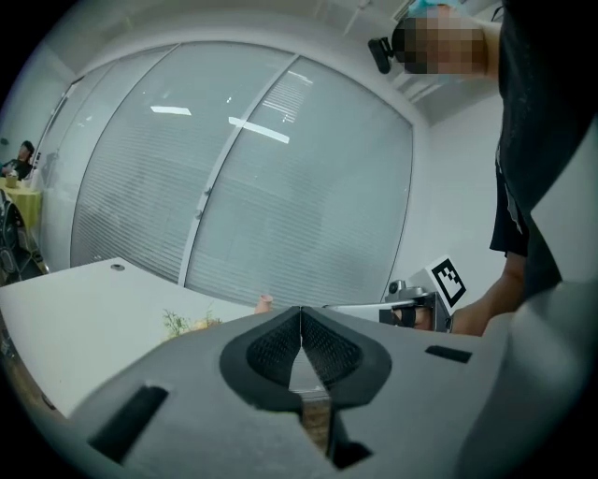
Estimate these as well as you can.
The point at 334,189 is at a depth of 66.0cm.
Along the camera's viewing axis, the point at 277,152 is 58.9cm out.
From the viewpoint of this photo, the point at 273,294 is 60.3cm away.
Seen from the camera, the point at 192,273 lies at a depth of 51.4cm.
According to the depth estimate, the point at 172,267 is 48.5cm from the camera.
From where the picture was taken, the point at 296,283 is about 62.8cm away.
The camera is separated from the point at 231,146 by 53.2cm.
